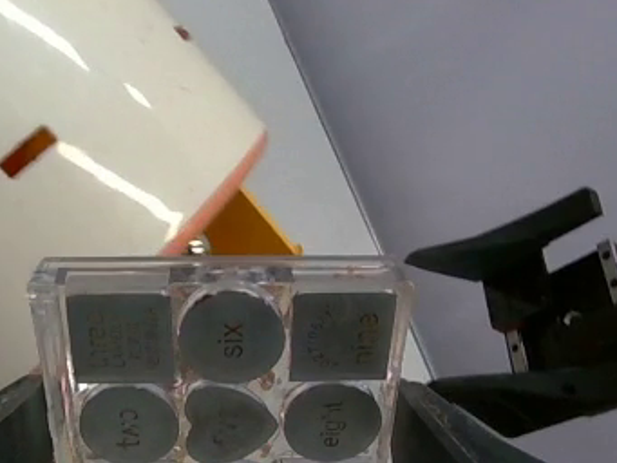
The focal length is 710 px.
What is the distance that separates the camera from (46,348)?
126 millimetres

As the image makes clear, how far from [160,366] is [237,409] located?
18 millimetres

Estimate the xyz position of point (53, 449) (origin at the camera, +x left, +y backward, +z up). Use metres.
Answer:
(0.051, -0.135, -0.044)

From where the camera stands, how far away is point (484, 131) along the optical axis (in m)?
0.82

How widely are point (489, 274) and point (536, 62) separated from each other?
363 millimetres

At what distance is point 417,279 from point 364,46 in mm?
287

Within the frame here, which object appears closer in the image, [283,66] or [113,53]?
[113,53]

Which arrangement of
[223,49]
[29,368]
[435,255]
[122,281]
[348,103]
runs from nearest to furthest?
[122,281] → [29,368] → [435,255] → [223,49] → [348,103]

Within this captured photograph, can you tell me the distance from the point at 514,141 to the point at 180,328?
730mm

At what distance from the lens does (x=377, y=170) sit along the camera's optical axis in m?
0.90

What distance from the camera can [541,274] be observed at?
484 mm

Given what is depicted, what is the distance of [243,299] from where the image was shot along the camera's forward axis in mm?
126

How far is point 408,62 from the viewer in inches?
33.89

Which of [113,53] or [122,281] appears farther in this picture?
[113,53]

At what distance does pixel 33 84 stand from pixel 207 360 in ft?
0.51

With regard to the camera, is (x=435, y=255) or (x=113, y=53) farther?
(x=435, y=255)

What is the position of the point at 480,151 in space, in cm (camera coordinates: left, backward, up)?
(-19.0, -82.7, 8.7)

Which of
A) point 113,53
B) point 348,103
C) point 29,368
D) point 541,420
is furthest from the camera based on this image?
point 348,103

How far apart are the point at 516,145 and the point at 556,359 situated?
0.39 metres

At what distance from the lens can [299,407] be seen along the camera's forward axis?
136mm

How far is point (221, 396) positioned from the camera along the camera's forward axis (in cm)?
13.3

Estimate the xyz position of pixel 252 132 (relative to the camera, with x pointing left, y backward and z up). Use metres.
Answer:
(0.025, -0.321, 0.043)

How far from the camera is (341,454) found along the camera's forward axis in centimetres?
14.2
